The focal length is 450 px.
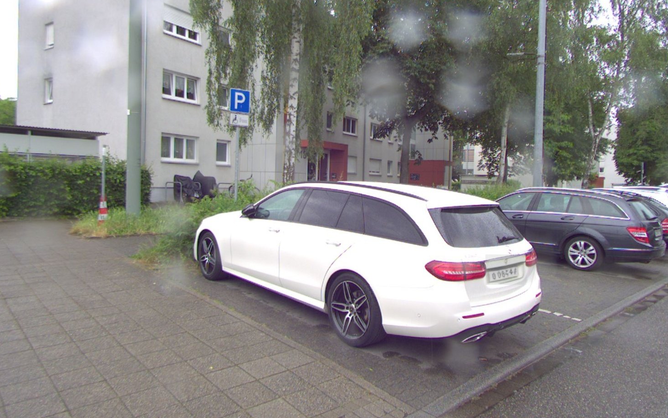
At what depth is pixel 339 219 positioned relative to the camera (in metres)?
4.58

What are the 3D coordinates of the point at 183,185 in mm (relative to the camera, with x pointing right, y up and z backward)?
(-6329, 957, -18769)

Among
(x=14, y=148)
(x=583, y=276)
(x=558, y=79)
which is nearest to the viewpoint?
(x=583, y=276)

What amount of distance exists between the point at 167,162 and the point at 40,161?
7523mm

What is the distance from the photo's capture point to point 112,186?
42.6 feet

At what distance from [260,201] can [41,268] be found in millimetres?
3390

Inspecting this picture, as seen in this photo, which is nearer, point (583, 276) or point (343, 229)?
point (343, 229)

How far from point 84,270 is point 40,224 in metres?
5.51

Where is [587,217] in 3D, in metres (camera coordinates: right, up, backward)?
(4.67, -0.14, -8.46)

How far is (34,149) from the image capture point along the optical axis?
1254 centimetres

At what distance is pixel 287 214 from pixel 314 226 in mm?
541

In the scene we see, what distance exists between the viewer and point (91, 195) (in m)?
12.6

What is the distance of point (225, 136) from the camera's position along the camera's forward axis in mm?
21965

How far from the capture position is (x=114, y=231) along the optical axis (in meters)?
9.35

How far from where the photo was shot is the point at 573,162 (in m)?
49.1

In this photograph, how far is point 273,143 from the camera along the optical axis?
71.2ft

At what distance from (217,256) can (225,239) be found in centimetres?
32

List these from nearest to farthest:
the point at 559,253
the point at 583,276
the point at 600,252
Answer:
1. the point at 583,276
2. the point at 600,252
3. the point at 559,253

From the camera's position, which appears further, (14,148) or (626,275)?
(14,148)

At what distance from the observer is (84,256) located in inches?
283

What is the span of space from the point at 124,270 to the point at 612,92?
1144 inches

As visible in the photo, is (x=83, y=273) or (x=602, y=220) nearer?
(x=83, y=273)

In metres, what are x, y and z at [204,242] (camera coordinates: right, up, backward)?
(-1.90, -0.47, -6.60)
